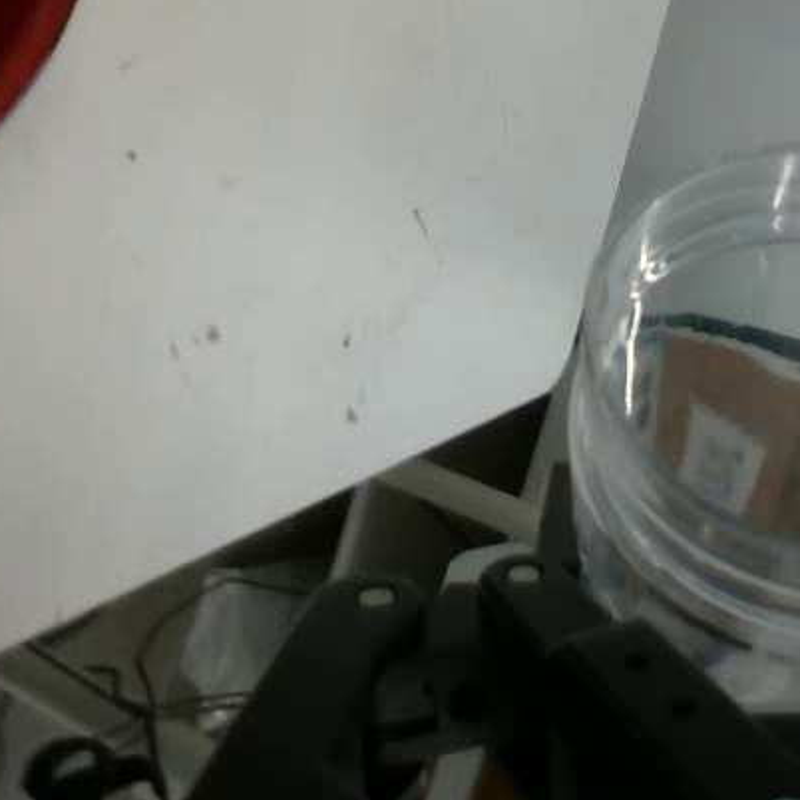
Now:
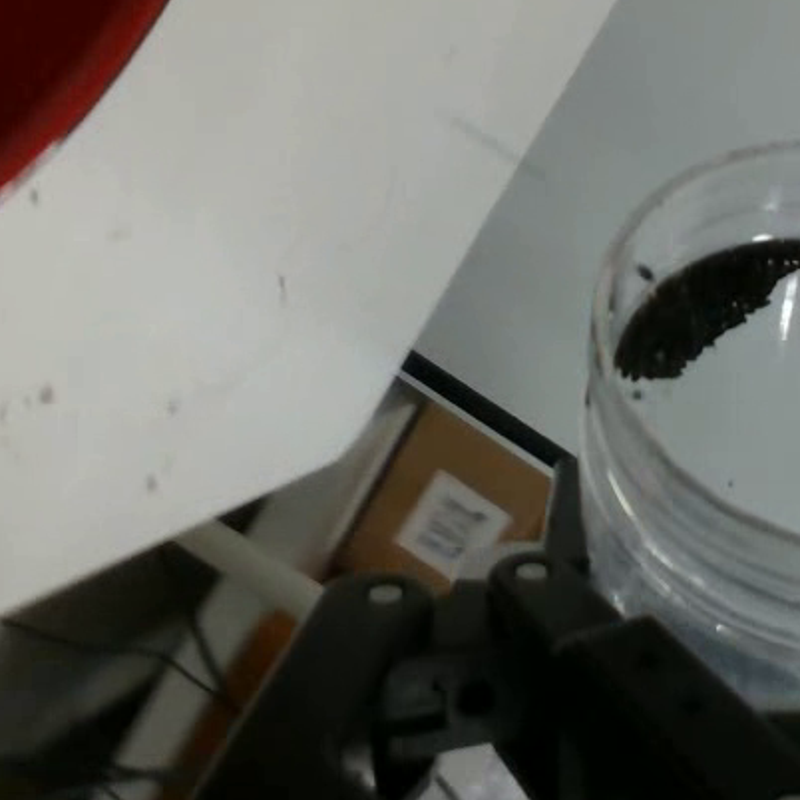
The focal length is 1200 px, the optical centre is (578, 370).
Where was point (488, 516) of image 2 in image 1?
[745, 453]
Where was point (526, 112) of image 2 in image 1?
[639, 20]
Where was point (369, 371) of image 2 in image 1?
[552, 301]
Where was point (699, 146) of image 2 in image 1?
out of view
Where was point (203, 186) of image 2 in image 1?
[298, 129]
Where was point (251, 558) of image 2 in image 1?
[528, 517]
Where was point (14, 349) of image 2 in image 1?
[165, 293]
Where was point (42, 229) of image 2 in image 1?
[152, 183]
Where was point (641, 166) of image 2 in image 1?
out of view
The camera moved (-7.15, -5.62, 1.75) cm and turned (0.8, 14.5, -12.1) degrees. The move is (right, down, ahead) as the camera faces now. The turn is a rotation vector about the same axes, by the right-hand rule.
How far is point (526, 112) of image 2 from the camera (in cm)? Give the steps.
Match in image 1: (639, 20)
Lens distortion: small
With the camera's turn undone = (639, 20) rotated by (-0.8, -14.5, 12.1) degrees = (406, 23)
Shift in x = 406 - 526 = -120 px
Pixels from centre = 406 - 578 = -172 px
Depth = (focal length * move right - pixels from centre * move ahead) / shift = (1200 * (-7.15) - (-172) * 1.75) / (-120) = (-8580 - (-301)) / (-120) = -8279 / (-120) = 69.0 cm
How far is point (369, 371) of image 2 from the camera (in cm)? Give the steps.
Match in image 1: (552, 301)
Lens distortion: small
With the camera's turn undone = (552, 301) rotated by (-0.8, -14.5, 12.1) degrees = (256, 279)
Shift in x = 256 - 369 = -113 px
Pixels from centre = 256 - 578 = -322 px
Depth = (focal length * move right - pixels from centre * move ahead) / shift = (1200 * (-7.15) - (-322) * 1.75) / (-113) = (-8580 - (-563.5)) / (-113) = -8016.5 / (-113) = 70.9 cm
